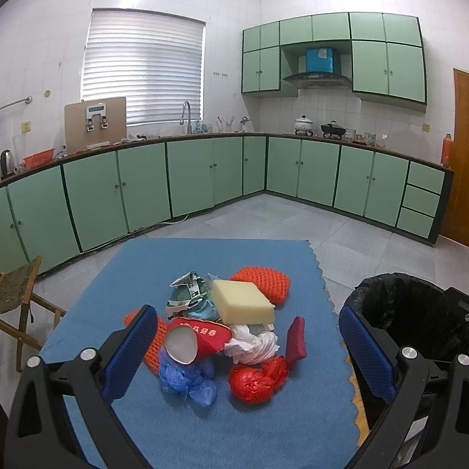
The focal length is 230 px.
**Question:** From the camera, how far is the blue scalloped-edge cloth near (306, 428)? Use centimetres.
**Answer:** About 20.9 cm

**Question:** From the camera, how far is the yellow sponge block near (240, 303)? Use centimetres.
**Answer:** About 31.8 cm

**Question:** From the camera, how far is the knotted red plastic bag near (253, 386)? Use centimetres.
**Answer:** About 24.1 cm

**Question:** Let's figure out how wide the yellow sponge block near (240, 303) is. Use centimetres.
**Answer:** About 8.7 cm

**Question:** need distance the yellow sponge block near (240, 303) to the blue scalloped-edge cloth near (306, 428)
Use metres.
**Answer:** About 0.205 m

